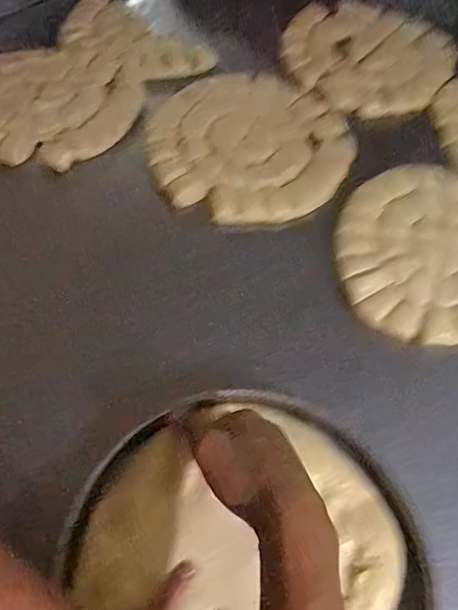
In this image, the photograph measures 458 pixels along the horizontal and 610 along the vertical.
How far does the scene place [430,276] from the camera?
0.617 metres

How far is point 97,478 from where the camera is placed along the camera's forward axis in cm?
44.9

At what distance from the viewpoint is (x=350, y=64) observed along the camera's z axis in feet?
2.744

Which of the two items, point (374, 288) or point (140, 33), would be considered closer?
point (374, 288)

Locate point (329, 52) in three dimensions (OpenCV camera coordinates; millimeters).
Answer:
(174, -436, 842)

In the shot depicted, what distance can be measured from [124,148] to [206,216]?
0.171 meters

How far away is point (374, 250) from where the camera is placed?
637mm

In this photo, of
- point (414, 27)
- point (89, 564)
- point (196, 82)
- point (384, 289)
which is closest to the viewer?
point (89, 564)

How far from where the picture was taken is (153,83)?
2.539 feet

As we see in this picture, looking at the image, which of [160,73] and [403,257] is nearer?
[403,257]

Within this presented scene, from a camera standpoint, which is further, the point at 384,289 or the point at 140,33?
the point at 140,33

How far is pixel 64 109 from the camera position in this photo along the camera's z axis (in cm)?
71.2

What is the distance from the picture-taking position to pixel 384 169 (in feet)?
2.332

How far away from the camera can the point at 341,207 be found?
67.6 centimetres

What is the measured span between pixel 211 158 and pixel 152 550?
507 millimetres

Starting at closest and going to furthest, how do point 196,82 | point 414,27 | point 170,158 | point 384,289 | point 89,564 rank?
point 89,564, point 384,289, point 170,158, point 196,82, point 414,27

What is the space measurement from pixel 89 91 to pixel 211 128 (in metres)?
0.197

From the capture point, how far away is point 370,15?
0.917 metres

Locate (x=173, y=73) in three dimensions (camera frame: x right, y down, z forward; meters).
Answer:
(-0.091, -0.382, 0.794)

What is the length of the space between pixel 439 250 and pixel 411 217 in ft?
0.200

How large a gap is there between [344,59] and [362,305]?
485 mm

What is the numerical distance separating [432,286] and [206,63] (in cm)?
51.9

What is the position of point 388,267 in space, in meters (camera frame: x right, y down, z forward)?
(0.202, -0.048, 0.620)
